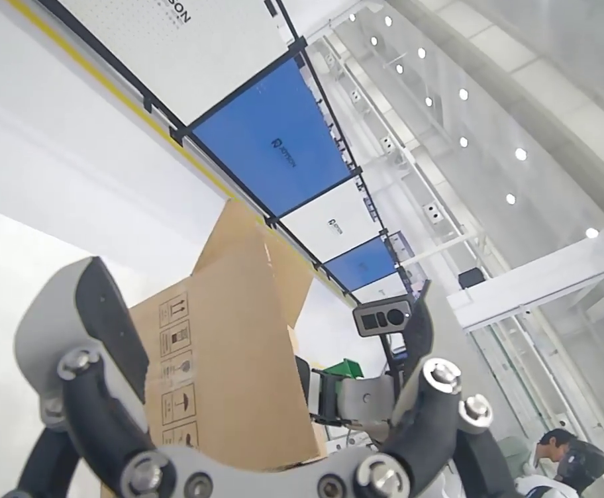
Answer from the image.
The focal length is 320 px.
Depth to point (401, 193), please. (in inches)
Somewhere near 253.3 in.
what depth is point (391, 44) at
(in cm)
It's about 657.1 cm away.
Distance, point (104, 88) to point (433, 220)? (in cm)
~582.2 cm
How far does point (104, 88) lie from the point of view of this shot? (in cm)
186.0 cm.
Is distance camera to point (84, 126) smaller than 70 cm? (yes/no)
No
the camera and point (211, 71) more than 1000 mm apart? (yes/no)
Yes
